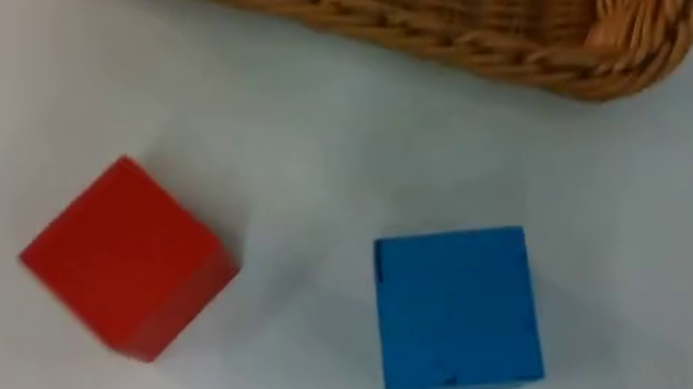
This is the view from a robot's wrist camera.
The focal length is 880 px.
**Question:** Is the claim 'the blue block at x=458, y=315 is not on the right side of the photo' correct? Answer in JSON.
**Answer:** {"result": "no"}

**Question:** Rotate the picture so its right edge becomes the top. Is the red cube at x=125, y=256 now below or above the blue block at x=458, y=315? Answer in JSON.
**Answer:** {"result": "below"}

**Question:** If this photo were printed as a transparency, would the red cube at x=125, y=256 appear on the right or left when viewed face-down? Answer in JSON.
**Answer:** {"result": "right"}

